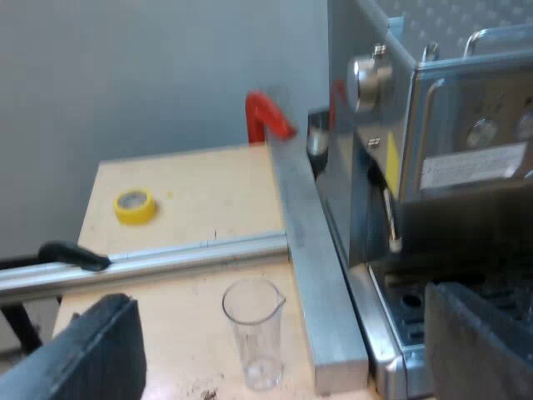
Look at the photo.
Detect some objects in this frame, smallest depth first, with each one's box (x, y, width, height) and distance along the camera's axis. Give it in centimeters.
- silver espresso machine: [316, 0, 217, 400], 33.4 cm
- aluminum bar: [268, 134, 100, 261], 47.5 cm
- clear plastic beaker: [222, 278, 64, 113], 47.9 cm
- yellow tape roll: [113, 189, 43, 35], 70.4 cm
- red clamp: [246, 92, 50, 51], 77.8 cm

